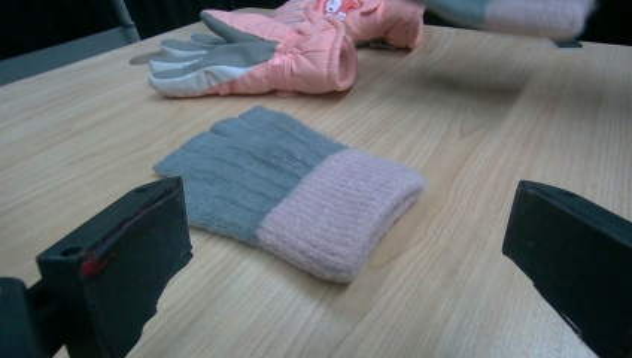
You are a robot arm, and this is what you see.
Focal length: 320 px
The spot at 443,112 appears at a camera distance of 25.2 centimeters.
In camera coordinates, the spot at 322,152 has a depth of 20.2 centimeters.
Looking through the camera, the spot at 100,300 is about 6.0 centimeters away.
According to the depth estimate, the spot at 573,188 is 17.8 centimeters from the camera.
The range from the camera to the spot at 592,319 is 6.4 centimeters.
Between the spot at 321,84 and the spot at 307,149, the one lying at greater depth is the spot at 321,84.
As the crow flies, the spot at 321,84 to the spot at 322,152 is 8.6 centimeters.
